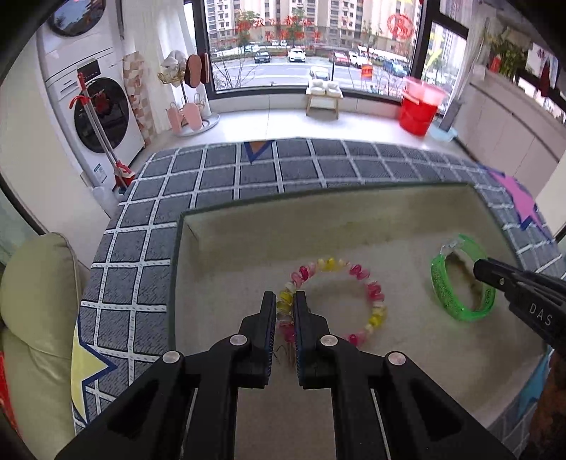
Question: What depth does the camera see point 300,105 at? Reply in plain English.
Answer: Approximately 154.0 cm.

Question: What depth does the camera see point 184,175 at? Reply in plain English.
Answer: Approximately 22.1 cm.

Question: What depth does the camera see point 374,122 at? Reply in plain English.
Answer: Approximately 147.2 cm.

